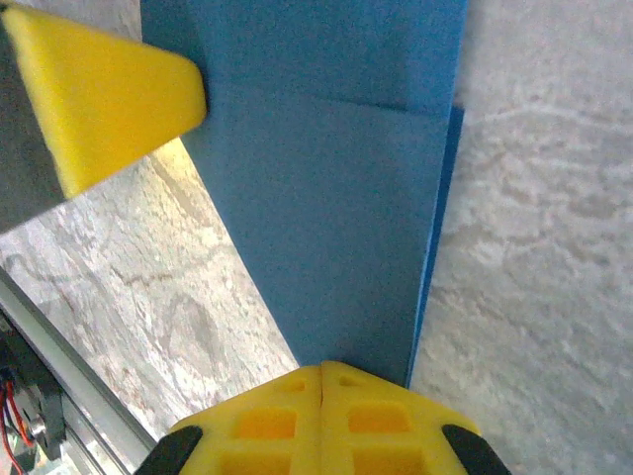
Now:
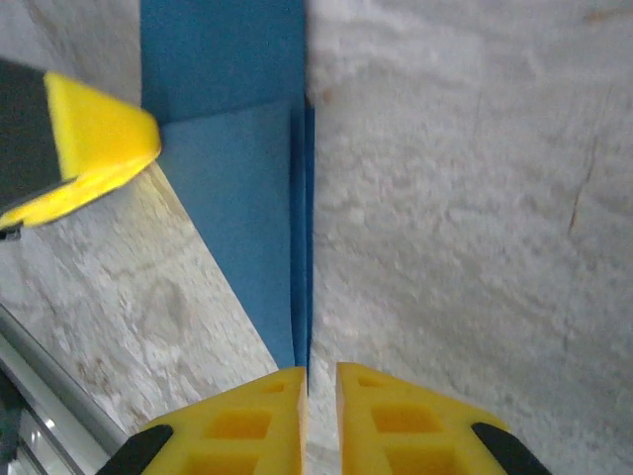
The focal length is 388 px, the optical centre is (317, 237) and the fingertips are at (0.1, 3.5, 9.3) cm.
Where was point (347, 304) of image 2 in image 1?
[463, 385]
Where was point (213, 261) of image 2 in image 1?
[251, 286]
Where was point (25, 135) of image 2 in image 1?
out of view
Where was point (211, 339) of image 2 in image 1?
[253, 381]
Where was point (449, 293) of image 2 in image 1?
out of view
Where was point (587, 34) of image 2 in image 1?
out of view
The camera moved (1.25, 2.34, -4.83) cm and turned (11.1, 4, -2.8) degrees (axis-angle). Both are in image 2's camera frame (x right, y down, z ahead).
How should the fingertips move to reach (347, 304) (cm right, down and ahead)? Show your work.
Match in image 1: (463, 385)
Lens distortion: small
Corrected for the turn = (463, 385) rotated by (-11.1, -4, 2.8) degrees = (436, 481)
Parallax in y = 481 - 304 = 177 px
Pixels from centre = 481 - 237 = 244 px
Depth = (focal length * move down - pixels from centre * move ahead) / parallax = (388 * 2.34 - 244 * (-4.83)) / 177 = (907.92 - (-1178.52)) / 177 = 2086.44 / 177 = 11.8 cm
Right of the camera = (x - centre x) * depth / focal length = (347 - 317) * 11.8 / 388 = 0.9 cm
Down from the camera = (y - centre y) * depth / focal length = (304 - 237) * 11.8 / 388 = 2.0 cm
From the fingertips = (right, down, depth) - fingertips = (0.9, 2.0, 11.8) - (0.1, 3.5, 9.3) = (0.8, -1.5, 2.5) cm
Between the fingers? no
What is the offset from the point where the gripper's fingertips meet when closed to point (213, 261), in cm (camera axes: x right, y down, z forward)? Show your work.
Match in image 1: (251, 286)
Lens distortion: small
Corrected for the turn = (251, 286) rotated by (-11.1, -4, 2.8) degrees = (215, 362)
Parallax in y = 362 - 261 = 101 px
Pixels from centre = 362 - 237 = 125 px
Depth = (focal length * move down - pixels from centre * move ahead) / parallax = (388 * 2.34 - 125 * (-4.83)) / 101 = (907.92 - (-603.75)) / 101 = 1511.67 / 101 = 15.0 cm
Right of the camera = (x - centre x) * depth / focal length = (213 - 317) * 15.0 / 388 = -4.0 cm
Down from the camera = (y - centre y) * depth / focal length = (261 - 237) * 15.0 / 388 = 0.9 cm
From the fingertips = (right, down, depth) - fingertips = (-4.0, 0.9, 15.0) - (0.1, 3.5, 9.3) = (-4.1, -2.6, 5.7) cm
Between the fingers? no
